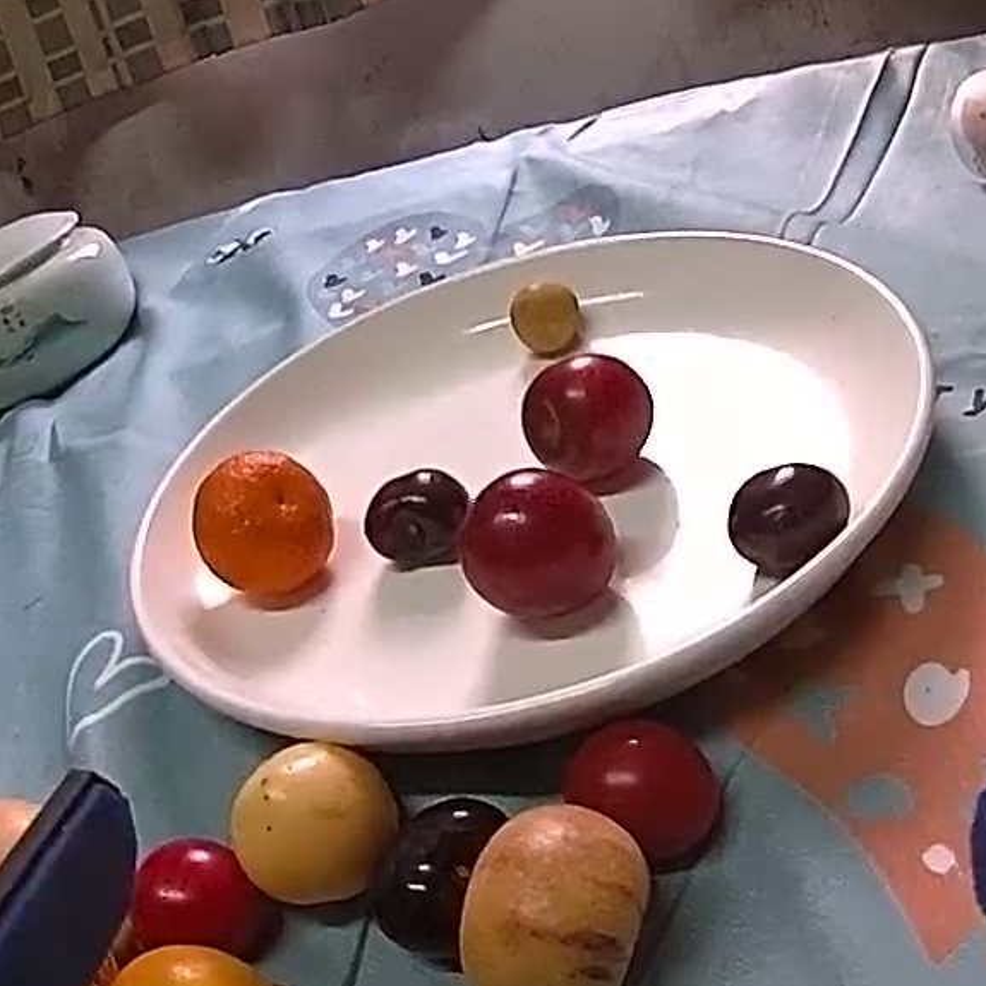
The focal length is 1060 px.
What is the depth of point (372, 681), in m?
0.28
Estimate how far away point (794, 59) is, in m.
1.03
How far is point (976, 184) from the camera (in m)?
0.44
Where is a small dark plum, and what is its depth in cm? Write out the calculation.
Pixel: (789, 515)
Opposite edges: (737, 551), (834, 475)
Apparent size = sqrt((834 - 737)^2 + (551 - 475)^2) = 123 px
Physical size: about 3.1 cm
Depth = focal length * physical size / apparent size = 1060 * 3.1 / 123 = 26.7 cm
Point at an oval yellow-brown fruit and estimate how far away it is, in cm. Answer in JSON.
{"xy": [559, 885], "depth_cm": 17.1}
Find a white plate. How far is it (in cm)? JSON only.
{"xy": [769, 352], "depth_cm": 35.8}
